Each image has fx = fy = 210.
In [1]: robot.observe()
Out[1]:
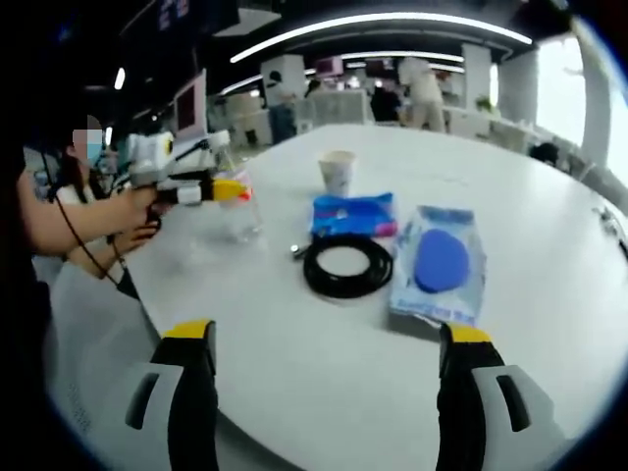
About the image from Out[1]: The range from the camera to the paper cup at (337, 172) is 0.354m.
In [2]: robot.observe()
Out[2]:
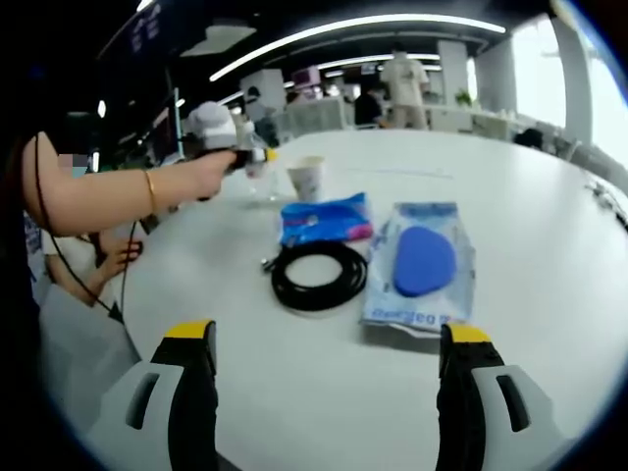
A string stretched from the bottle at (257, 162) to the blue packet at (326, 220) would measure 0.158m.
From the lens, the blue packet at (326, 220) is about 0.308m away.
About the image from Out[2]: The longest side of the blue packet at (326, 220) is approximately 0.128m.
